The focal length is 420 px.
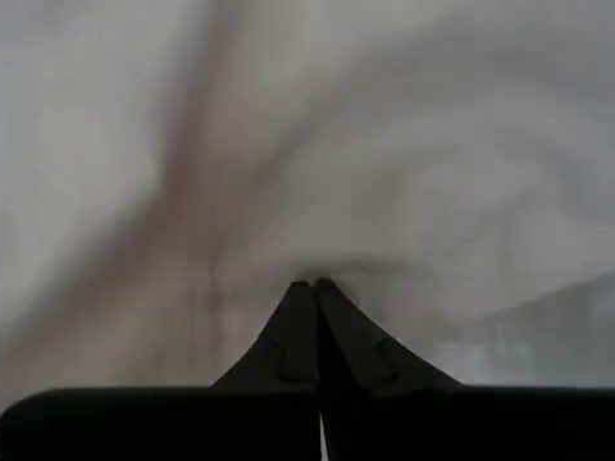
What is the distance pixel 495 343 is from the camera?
121mm

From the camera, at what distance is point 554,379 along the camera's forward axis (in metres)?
0.119

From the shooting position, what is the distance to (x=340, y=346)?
7.5cm

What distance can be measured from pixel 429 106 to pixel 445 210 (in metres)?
0.030

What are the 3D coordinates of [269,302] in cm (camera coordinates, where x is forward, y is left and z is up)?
(12.3, 1.2, -2.2)

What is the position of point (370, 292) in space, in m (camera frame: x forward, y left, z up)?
(0.122, -0.018, -0.018)

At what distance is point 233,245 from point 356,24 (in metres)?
0.074

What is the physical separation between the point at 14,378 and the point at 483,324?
0.155 m

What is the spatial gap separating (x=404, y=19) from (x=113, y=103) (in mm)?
92

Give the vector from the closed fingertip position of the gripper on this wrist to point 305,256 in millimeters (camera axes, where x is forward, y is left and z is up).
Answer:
(12, 1, 11)

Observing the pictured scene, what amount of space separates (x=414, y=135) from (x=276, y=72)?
0.044 m

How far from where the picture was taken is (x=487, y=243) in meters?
0.121

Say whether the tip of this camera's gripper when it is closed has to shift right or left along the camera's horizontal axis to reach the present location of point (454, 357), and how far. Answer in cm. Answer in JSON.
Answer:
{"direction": "right", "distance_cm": 4.1}

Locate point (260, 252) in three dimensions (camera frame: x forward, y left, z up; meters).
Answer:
(0.123, 0.014, -0.007)

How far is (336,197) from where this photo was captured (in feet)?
0.398

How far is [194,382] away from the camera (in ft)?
0.415

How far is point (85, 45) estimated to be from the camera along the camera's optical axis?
0.423ft

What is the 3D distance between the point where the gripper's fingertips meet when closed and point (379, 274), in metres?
0.024

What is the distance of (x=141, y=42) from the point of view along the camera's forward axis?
12.7 cm

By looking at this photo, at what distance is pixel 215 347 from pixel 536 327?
3.63 inches

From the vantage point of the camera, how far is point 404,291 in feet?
0.400
